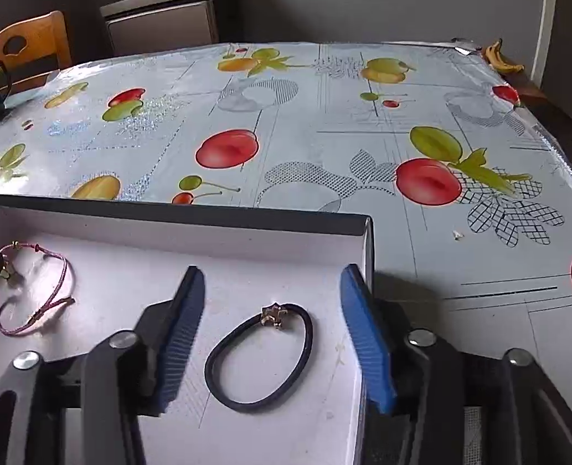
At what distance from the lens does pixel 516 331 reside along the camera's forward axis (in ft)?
0.492

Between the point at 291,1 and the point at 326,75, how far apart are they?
3.209 feet

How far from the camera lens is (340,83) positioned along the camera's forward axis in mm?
355

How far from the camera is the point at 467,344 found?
152mm

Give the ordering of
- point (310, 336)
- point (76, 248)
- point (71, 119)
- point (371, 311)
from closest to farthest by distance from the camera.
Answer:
point (371, 311)
point (310, 336)
point (76, 248)
point (71, 119)

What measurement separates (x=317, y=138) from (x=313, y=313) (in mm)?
165

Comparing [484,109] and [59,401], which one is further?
[484,109]

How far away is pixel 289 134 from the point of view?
29.0cm

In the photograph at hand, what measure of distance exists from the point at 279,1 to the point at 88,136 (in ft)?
3.581

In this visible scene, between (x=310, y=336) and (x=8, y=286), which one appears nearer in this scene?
(x=310, y=336)

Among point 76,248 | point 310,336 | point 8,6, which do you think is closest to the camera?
point 310,336

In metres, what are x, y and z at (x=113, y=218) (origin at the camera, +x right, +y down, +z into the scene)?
(-0.108, -0.007, 0.194)

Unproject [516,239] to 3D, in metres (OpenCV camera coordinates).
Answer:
(0.153, 0.009, 0.189)

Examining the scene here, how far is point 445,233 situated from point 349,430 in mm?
133

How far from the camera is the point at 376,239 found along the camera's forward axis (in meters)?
0.204

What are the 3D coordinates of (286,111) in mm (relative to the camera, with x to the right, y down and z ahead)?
(1, -118, 319)

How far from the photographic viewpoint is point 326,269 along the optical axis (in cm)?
18.7

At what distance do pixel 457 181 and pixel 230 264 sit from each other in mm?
174

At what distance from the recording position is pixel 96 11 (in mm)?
1134

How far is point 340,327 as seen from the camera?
6.55 inches

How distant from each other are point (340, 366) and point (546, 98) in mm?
1215

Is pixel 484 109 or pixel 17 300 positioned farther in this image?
pixel 484 109

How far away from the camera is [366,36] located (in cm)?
114.4
